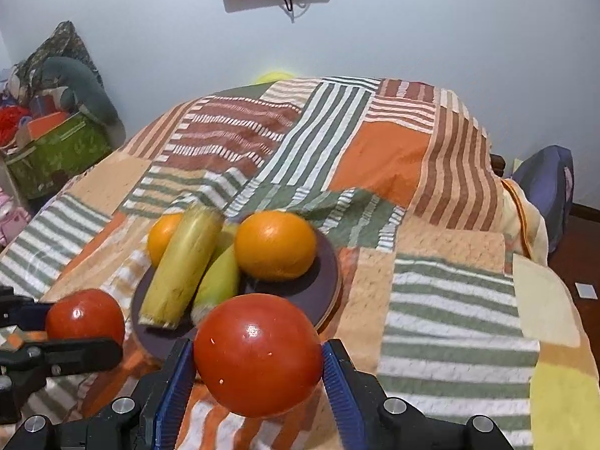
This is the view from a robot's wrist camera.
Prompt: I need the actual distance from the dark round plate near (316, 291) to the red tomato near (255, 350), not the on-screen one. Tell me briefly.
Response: Just about 0.157 metres.

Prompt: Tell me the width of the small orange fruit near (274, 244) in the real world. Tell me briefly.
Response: Approximately 0.066 metres.

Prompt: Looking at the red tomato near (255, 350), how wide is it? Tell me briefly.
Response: Looks like 0.045 metres.

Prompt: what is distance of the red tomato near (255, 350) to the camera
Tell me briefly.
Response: About 0.100 metres.

